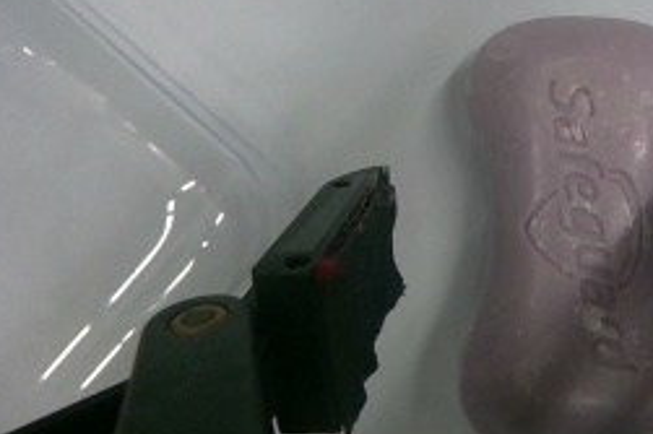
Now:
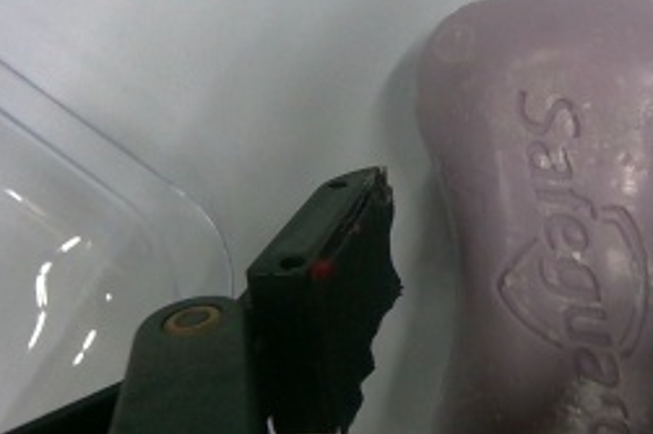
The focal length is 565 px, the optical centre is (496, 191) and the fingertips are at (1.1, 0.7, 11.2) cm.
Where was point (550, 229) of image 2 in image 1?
[568, 184]
